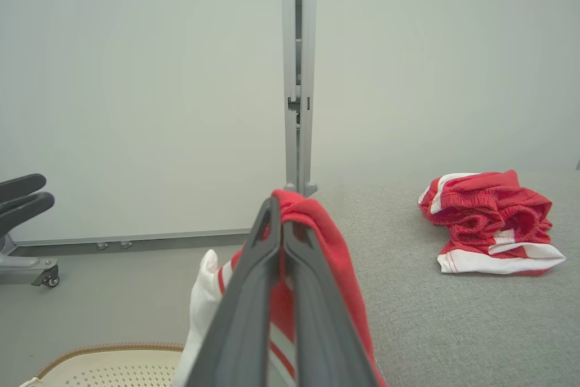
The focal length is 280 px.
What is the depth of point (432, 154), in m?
0.856
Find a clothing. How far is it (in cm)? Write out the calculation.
Position in the image: (490, 211)
Opposite edges: (488, 172), (493, 273)
Size in the image = sqrt((493 - 488)^2 + (273 - 172)^2) = 101 px
Real size ≈ 12.7 cm
Depth = focal length * real size / size in the image = 280 * 12.7 / 101 = 35.2 cm
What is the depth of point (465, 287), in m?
0.304
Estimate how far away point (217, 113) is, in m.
0.782
